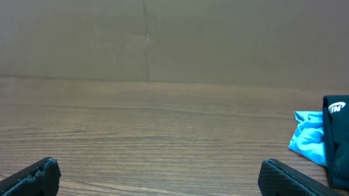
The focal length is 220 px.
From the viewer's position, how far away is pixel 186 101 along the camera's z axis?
54.0 centimetres

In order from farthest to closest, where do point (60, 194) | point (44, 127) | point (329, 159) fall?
point (44, 127), point (329, 159), point (60, 194)

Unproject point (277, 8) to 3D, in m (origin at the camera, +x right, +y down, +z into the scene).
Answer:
(0.246, -0.217, 0.528)

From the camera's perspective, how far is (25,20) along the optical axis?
58.3cm

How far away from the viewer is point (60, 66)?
0.643 m

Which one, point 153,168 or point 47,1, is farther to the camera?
point 47,1

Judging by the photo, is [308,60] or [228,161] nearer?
[228,161]

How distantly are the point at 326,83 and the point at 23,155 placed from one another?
73.0 centimetres

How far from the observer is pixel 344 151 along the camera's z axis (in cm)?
30.4

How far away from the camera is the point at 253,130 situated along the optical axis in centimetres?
43.8

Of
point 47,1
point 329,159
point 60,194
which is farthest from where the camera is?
point 47,1

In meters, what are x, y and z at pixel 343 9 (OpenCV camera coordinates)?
(0.390, -0.207, 0.518)

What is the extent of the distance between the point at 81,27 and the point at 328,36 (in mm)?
641

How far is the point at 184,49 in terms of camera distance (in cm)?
59.2

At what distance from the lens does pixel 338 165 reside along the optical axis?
29.9cm

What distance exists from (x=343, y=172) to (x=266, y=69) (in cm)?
36.0

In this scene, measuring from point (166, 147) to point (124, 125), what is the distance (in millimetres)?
112

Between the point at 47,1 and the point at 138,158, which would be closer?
the point at 138,158

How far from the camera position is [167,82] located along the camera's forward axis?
63.7 centimetres

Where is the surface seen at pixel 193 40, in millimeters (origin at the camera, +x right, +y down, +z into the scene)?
(49, -155, 579)

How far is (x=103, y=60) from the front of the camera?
625 millimetres

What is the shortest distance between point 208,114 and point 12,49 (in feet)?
2.058

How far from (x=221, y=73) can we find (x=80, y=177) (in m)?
0.445
